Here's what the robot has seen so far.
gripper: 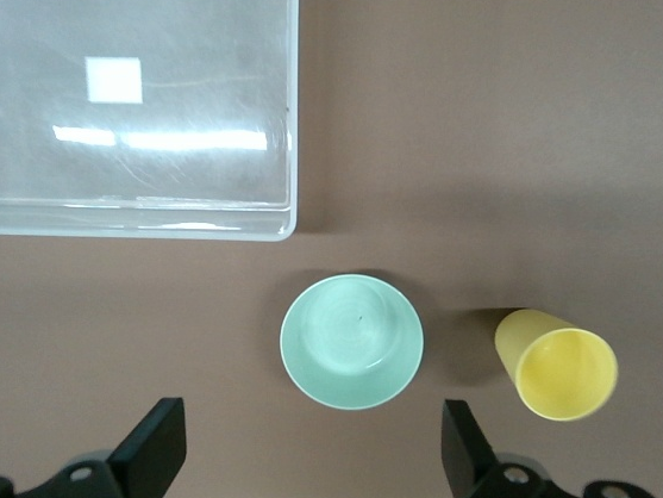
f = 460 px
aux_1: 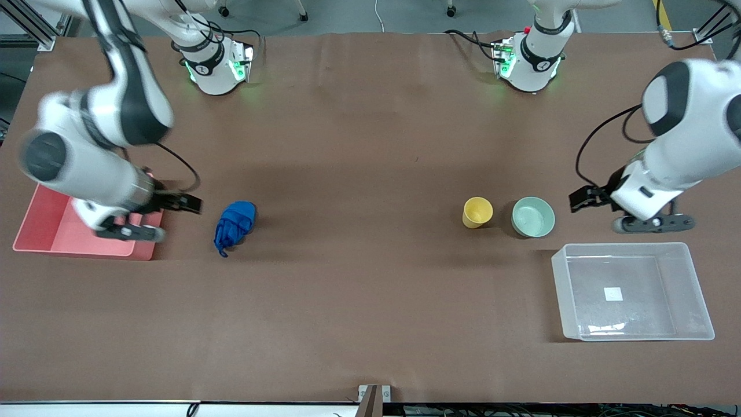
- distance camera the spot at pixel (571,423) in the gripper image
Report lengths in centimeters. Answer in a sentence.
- From where the picture was taken, the spot at pixel (571,423) in the gripper image is about 44 centimetres away.
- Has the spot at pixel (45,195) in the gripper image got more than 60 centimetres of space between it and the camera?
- Nope
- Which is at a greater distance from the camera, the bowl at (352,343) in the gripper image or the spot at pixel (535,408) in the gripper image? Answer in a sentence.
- Measured from the camera, the farther of the bowl at (352,343) in the gripper image and the spot at pixel (535,408) in the gripper image is the bowl at (352,343) in the gripper image.
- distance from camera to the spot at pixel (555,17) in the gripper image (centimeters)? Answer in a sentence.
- The distance between the lens and the spot at pixel (555,17) in the gripper image is 38 centimetres.
